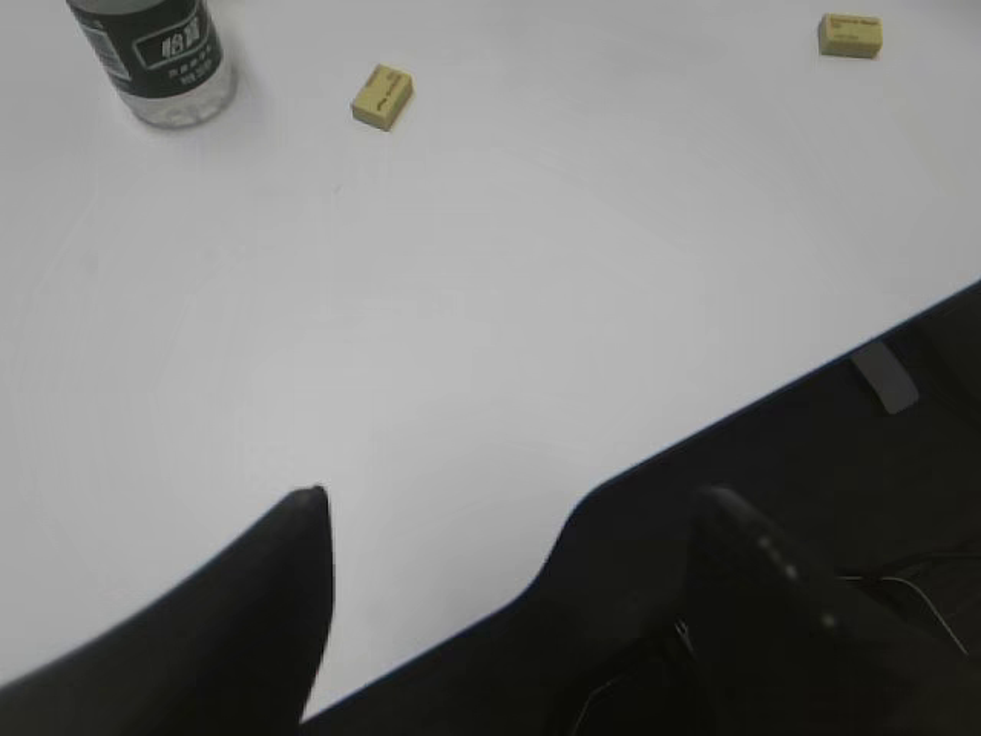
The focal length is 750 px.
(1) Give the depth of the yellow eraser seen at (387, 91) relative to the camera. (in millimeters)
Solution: 404 mm
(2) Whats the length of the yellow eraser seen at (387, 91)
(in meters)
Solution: 0.034 m
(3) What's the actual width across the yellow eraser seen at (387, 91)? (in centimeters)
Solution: 2.3 cm
